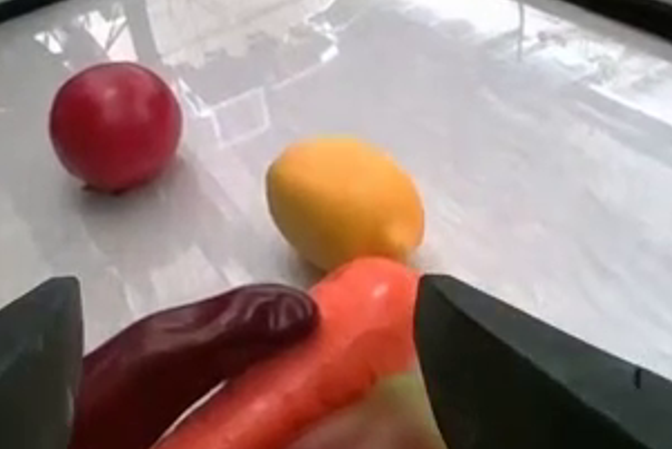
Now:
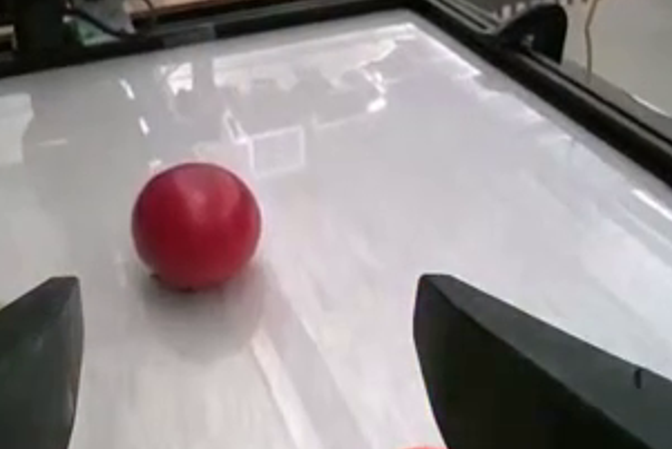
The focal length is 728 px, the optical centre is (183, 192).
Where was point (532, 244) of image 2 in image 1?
[454, 82]
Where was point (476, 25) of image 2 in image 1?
out of view
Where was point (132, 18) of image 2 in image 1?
out of view
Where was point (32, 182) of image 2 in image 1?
out of view
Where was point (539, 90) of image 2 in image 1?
out of view
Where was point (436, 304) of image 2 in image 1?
on the gripper
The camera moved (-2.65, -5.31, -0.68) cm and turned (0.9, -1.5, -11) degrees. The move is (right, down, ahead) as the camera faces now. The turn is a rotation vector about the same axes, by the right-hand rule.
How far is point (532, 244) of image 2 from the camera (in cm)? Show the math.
Match in image 1: (454, 82)
Lens distortion: small
Without the rotation = (454, 82) rotated by (-0.9, 1.5, 11) degrees = (490, 148)
Parallax in y = 148 - 244 = -96 px
Pixels from centre = 148 - 192 = -44 px
Depth = (focal length · move down - pixels from centre · move ahead) / parallax = (728 · (-5.31) - (-44) · (-0.68)) / (-96) = (-3865.68 - 29.92) / (-96) = -3895.6 / (-96) = 40.6 cm
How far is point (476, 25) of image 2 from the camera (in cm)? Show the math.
Match in image 1: out of view, so can't triangulate
Estimated depth ≈ 64.0 cm
